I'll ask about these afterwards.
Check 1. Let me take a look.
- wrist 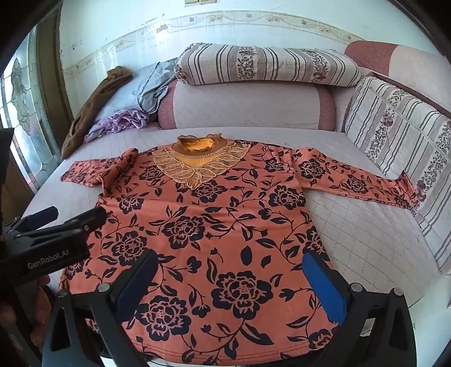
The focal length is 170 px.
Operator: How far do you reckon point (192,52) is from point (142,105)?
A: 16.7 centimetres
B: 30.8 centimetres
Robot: B
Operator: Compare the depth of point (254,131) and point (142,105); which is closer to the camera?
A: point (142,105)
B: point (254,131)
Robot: B
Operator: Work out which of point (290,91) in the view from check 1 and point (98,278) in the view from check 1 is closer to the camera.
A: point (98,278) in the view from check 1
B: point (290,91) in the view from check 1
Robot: A
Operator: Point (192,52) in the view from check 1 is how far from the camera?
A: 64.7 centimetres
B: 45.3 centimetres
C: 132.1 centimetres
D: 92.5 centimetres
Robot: B
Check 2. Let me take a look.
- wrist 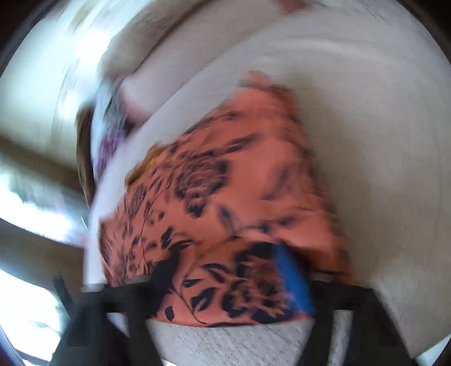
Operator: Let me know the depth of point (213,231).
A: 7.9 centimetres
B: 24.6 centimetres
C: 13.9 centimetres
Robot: C
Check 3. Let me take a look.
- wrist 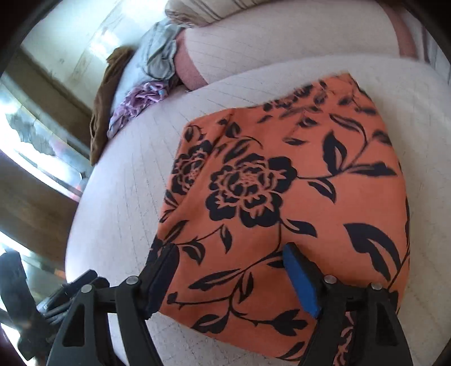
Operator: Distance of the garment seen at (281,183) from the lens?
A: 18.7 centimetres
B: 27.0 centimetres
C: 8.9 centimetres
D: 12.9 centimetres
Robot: D
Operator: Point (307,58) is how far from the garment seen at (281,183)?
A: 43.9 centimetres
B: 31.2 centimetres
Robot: A
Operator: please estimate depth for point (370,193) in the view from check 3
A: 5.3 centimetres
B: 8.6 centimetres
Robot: B
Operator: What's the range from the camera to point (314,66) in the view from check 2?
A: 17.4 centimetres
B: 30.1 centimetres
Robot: A
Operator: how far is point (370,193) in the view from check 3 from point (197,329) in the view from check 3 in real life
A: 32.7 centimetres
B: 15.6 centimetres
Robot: B
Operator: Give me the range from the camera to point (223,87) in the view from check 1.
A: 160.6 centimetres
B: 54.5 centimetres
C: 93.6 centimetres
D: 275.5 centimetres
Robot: B
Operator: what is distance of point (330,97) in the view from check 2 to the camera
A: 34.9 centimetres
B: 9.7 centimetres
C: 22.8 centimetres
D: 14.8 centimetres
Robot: D
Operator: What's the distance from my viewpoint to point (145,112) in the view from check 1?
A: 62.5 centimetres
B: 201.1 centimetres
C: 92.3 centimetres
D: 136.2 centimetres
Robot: A
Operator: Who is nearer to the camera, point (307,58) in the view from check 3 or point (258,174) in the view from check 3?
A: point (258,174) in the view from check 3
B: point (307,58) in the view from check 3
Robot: A
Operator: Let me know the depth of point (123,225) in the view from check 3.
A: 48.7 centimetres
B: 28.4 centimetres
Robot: B
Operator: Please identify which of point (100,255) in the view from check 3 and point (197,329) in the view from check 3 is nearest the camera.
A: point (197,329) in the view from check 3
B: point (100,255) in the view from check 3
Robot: A
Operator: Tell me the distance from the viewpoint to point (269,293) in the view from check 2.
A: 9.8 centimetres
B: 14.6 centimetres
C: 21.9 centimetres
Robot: A
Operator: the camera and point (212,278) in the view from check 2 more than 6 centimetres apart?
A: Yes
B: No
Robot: A
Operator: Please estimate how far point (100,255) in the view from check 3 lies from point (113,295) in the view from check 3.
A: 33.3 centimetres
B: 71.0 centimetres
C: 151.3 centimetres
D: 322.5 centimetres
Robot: A
